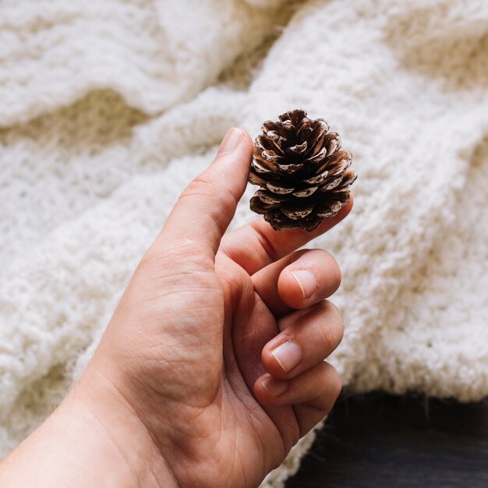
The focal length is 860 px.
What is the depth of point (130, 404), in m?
0.363
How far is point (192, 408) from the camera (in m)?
0.367
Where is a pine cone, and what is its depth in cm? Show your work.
Location: (298, 171)
Edge pixels: (298, 109), (300, 228)
Span in pixels = √((300 - 298)² + (228 - 109)²) = 119 px
True span ≈ 5.0 cm
Distance from the camera = focal length × true span / span in pixels = 860 × 5.0 / 119 = 36.1 cm
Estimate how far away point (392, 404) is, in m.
0.490
